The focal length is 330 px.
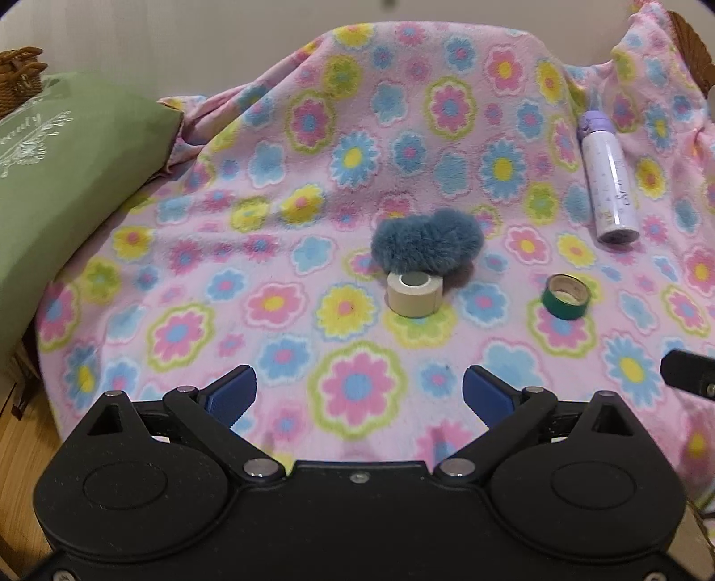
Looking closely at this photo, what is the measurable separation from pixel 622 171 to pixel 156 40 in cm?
71.8

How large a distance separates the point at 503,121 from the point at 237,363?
40.3 cm

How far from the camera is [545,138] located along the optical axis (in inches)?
13.76

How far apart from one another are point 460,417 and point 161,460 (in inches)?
7.39

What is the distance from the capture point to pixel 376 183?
1.271ft

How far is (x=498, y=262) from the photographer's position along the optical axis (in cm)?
33.9

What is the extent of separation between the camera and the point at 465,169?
1.246 feet

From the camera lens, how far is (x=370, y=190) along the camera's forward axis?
0.390 meters

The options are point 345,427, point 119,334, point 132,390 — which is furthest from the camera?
point 119,334

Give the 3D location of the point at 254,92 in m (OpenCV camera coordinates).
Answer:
(-0.147, -0.273, 0.383)

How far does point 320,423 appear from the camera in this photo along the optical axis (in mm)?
212

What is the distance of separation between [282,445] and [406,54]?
43.5 centimetres

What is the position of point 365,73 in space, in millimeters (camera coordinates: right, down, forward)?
(6, -272, 353)

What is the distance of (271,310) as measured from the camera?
301 millimetres

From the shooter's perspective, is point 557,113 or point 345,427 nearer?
point 345,427

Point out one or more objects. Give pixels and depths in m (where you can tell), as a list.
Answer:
- brown wicker basket (20, 76)
- brown cardboard core (566, 297): 0.278 m
- lilac cap (596, 122): 0.336 m

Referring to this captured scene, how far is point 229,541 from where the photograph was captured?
0.130ft

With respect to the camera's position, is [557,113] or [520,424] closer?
[520,424]
